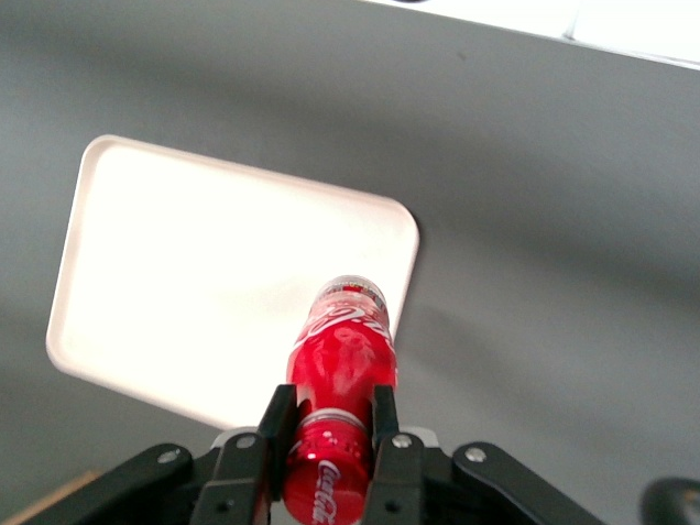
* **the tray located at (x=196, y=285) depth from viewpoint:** 18 inches
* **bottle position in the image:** (x=341, y=361)
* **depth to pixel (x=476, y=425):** 16 inches
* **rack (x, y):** not in frame
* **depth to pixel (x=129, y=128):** 18 inches
